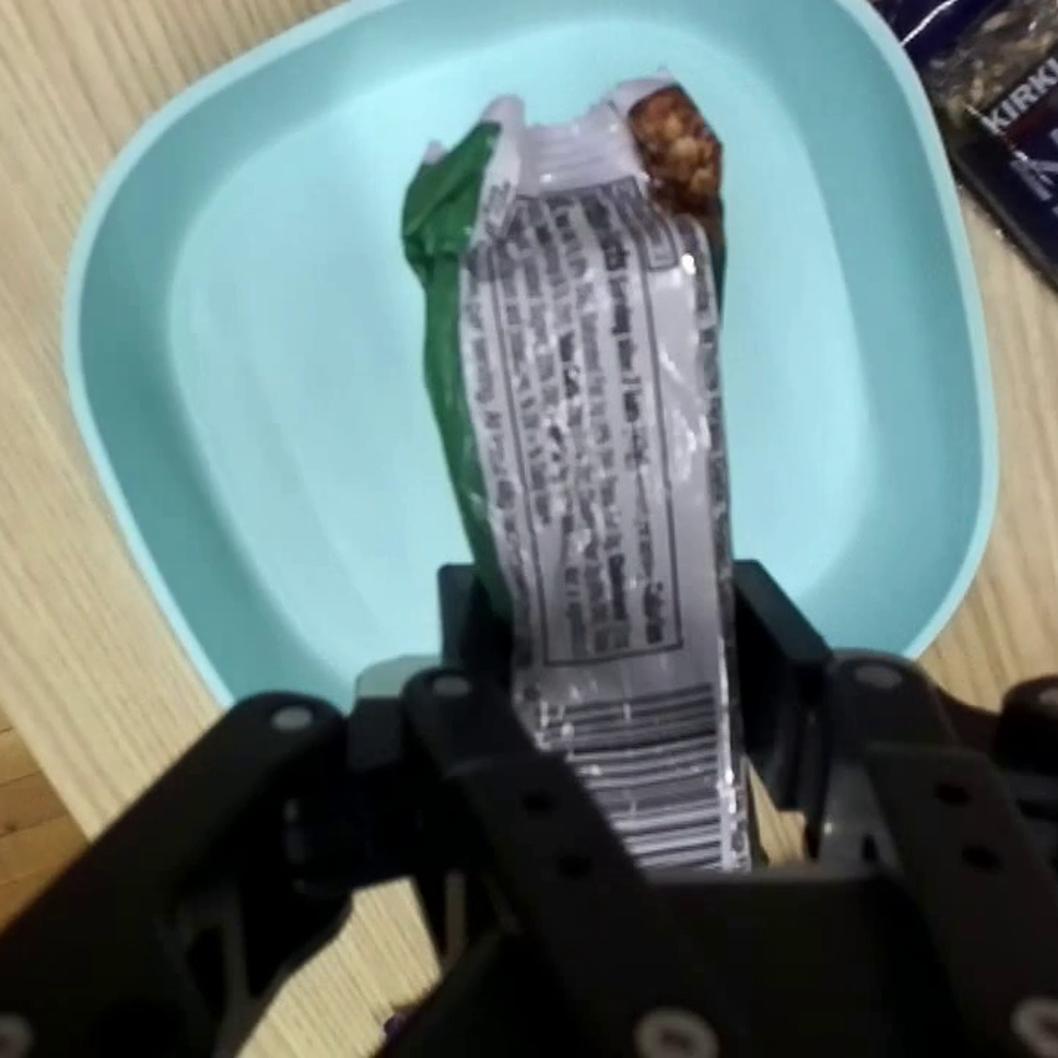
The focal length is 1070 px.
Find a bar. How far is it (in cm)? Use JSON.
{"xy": [597, 428], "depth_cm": 13.6}
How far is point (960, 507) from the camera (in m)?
0.239
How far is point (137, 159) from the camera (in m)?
0.207
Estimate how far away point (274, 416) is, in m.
0.258
